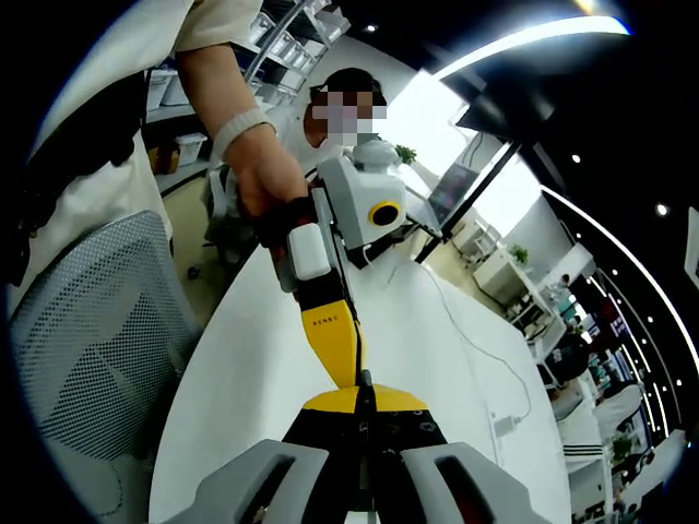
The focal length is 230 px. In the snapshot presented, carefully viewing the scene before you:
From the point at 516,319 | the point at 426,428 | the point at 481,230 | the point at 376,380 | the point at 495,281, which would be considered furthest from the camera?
the point at 481,230

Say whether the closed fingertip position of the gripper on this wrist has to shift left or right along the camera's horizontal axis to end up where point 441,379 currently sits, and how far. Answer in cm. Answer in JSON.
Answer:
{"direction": "right", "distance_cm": 15.8}

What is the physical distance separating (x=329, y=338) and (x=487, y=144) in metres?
4.686

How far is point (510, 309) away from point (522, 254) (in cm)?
108.9

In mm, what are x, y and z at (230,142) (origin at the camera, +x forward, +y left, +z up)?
(168, 124, 130)

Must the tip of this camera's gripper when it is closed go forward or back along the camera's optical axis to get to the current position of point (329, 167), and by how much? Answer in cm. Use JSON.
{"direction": "forward", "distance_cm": 4.0}

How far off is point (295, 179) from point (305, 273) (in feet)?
0.305

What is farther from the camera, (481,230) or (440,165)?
(481,230)

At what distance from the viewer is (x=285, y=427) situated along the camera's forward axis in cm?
21.2

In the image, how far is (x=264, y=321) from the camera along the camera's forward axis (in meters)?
0.296

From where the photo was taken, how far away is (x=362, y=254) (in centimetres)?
52.6

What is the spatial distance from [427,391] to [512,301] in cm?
439.7

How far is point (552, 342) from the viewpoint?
1518 millimetres

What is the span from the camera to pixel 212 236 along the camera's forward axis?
0.734 meters

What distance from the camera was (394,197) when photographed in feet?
0.577

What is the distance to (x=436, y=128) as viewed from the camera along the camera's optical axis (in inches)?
131.52

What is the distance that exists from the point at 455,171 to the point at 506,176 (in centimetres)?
421.6

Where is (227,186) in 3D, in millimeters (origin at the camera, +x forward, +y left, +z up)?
(698, 486, 336)

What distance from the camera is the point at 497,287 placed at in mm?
3614

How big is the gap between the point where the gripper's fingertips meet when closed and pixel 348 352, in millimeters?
25

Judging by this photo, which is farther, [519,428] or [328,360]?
[519,428]

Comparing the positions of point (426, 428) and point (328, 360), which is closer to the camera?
point (426, 428)

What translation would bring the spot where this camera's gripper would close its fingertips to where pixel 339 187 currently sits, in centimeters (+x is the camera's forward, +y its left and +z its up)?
(3.1, 2.0, 12.7)

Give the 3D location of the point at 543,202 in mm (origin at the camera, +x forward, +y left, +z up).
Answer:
(3831, -4120, 1709)

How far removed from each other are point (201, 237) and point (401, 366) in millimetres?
1308

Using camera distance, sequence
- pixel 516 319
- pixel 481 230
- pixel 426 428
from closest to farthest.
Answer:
pixel 426 428 < pixel 516 319 < pixel 481 230

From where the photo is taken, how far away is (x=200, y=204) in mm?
1273
